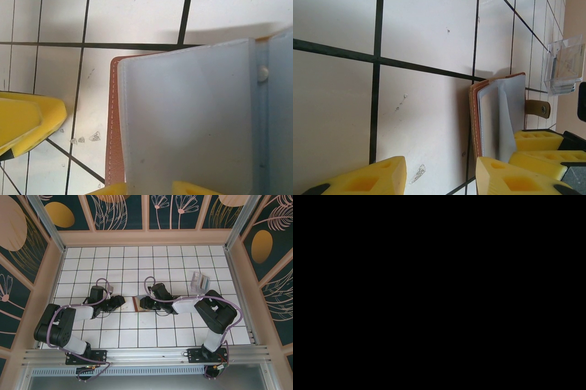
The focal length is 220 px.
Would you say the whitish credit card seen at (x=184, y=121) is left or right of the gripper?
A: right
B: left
A: right
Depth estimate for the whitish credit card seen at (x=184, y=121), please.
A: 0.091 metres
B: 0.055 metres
A: 0.091 metres
